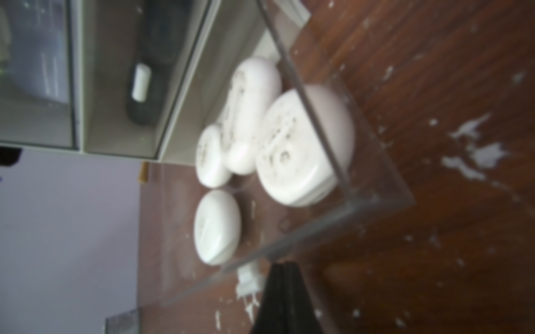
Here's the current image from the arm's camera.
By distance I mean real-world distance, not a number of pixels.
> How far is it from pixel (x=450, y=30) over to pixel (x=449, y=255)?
around 0.074 m
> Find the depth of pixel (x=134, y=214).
around 0.640 m
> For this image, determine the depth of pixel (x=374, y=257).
around 0.079 m
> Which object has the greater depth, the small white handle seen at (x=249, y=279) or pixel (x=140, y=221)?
pixel (x=140, y=221)
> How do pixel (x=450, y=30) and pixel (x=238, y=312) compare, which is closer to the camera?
pixel (x=450, y=30)
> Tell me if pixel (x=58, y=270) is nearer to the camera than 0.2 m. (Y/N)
N
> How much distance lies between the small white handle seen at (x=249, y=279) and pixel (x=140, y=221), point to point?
around 0.659 m
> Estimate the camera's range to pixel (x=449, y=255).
around 0.062 m
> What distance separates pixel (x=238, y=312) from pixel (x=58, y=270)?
around 0.658 m
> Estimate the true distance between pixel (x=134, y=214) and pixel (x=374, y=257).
around 0.779 m
